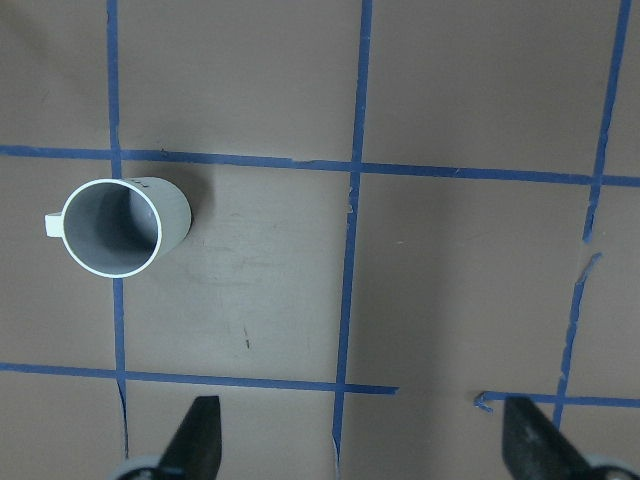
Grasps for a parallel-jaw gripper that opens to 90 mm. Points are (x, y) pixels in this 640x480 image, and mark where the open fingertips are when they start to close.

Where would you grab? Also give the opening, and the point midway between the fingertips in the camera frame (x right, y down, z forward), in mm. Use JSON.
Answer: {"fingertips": [[133, 197], [141, 166]], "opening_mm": 28, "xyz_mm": [-160, -52, 401]}

